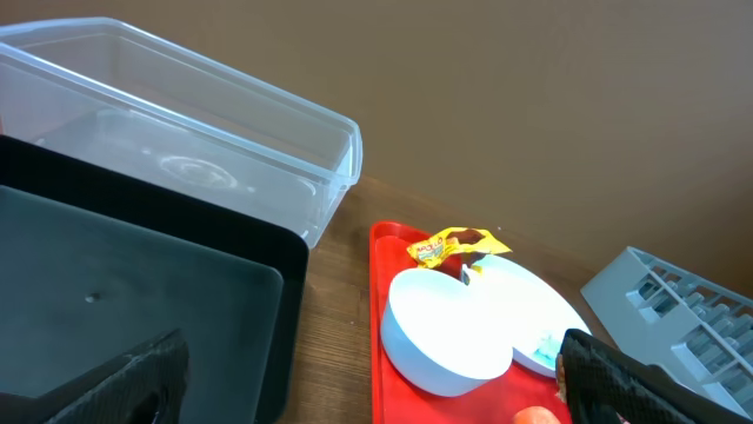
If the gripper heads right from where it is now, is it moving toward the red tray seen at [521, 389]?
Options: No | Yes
Yes
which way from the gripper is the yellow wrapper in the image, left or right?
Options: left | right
right
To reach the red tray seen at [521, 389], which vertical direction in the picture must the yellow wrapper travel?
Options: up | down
down
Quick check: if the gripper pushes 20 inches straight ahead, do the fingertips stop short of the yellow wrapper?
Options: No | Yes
No
